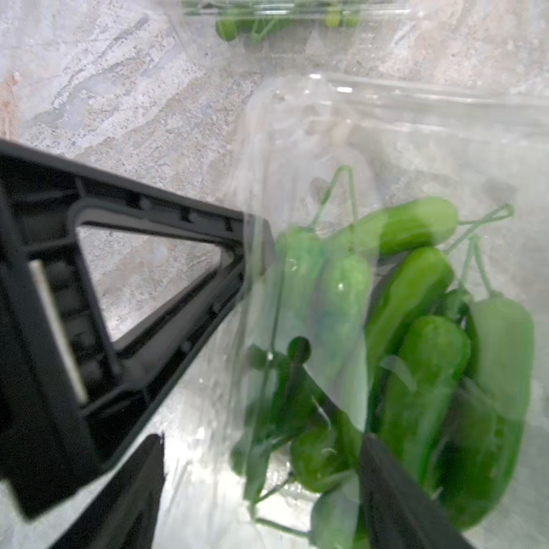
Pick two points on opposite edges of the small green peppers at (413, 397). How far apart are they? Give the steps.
Real size ≈ 2.4 cm
Edge pixels: (384, 390), (448, 407)
Apparent size = sqrt((448 - 384)^2 + (407 - 390)^2) = 66 px
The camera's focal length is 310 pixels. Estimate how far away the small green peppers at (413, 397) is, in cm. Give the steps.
Distance = focal length * real size / apparent size = 310 * 2.4 / 66 = 11.3 cm
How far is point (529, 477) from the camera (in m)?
0.138
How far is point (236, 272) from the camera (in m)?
0.103
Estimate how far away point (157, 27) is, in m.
0.187
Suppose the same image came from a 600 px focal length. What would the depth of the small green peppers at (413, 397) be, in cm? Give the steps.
Distance = focal length * real size / apparent size = 600 * 2.4 / 66 = 21.8 cm
